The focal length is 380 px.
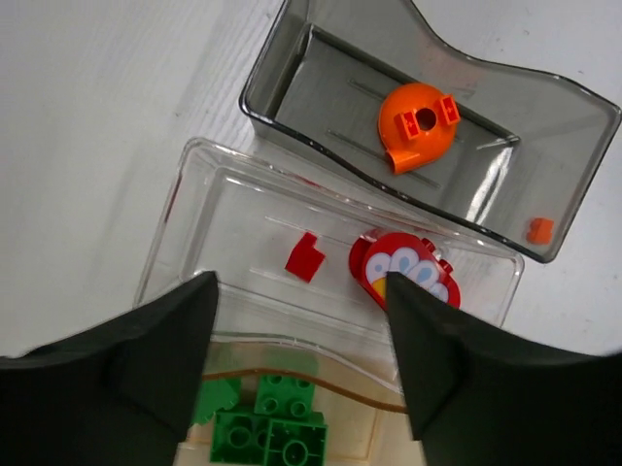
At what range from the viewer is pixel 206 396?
19.4 cm

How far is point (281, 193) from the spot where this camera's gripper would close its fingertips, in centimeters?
8.7

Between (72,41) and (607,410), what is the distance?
0.262m

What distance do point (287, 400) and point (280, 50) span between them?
187 millimetres

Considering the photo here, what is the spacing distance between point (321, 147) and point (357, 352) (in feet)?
0.443

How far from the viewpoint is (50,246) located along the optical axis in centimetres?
21.1

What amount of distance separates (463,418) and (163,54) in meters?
0.224

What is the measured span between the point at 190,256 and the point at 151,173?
52mm

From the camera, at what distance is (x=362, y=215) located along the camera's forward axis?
0.230 metres

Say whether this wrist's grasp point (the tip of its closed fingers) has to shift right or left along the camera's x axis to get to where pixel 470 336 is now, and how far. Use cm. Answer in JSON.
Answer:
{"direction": "right", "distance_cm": 3.9}

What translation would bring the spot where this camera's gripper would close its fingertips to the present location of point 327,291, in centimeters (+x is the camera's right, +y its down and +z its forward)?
(1.4, 1.6, 8.2)

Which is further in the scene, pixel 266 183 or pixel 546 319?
pixel 546 319

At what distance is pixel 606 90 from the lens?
9.49 inches

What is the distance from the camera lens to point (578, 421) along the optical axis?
4.4 cm

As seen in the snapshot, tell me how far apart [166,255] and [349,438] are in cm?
16.1

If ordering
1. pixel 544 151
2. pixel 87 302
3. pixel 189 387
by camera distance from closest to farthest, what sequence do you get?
pixel 189 387 → pixel 87 302 → pixel 544 151

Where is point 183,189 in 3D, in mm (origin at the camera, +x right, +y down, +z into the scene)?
(-75, -28, 217)

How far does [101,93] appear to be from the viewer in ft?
0.681

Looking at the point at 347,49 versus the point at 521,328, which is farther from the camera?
the point at 521,328

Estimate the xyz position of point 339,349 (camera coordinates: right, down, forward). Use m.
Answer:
(0.016, 0.069, 0.236)

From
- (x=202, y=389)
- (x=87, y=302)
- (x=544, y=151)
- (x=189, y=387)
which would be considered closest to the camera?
(x=189, y=387)

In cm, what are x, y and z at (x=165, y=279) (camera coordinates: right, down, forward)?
(-8.6, 2.4, 22.0)

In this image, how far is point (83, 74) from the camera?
205mm

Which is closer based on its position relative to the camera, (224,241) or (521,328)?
(224,241)

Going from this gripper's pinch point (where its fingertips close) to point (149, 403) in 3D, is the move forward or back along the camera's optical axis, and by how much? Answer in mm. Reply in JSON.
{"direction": "back", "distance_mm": 61}

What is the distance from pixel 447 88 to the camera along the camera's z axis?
8.53 inches

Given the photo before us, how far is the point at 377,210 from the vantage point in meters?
0.231
